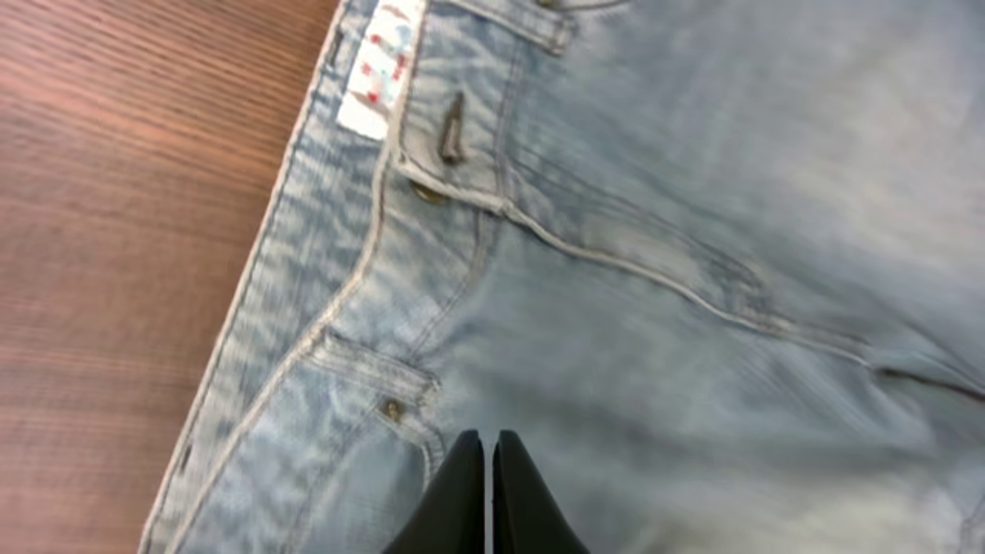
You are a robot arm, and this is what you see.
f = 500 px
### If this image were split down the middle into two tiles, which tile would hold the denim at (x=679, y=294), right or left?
Right.

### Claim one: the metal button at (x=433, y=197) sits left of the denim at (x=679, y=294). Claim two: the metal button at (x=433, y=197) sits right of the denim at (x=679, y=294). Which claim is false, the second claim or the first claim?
The second claim.

